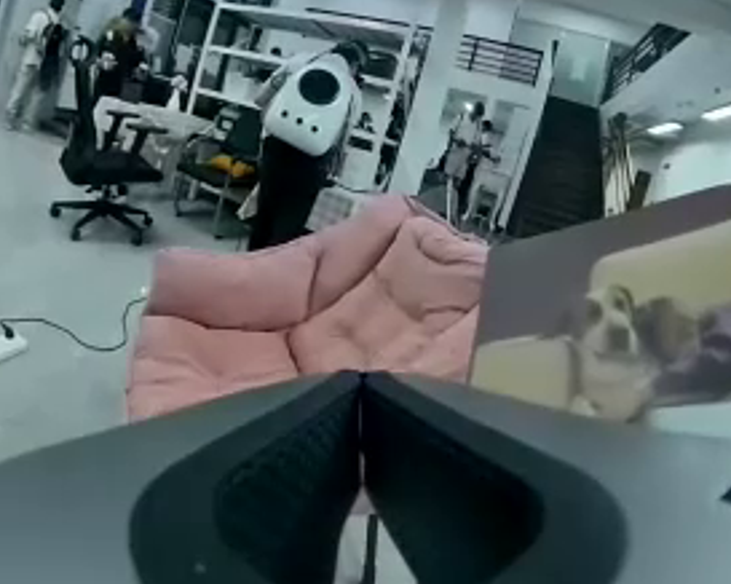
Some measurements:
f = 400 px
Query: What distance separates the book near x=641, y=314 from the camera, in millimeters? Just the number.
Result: 185
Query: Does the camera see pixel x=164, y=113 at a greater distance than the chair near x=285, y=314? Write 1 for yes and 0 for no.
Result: 1
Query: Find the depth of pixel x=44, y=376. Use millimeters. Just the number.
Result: 1145
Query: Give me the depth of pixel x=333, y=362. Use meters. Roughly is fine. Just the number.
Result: 0.96
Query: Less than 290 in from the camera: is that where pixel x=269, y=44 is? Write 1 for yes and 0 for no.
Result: 1
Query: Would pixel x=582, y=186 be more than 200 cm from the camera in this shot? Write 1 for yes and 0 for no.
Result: 1
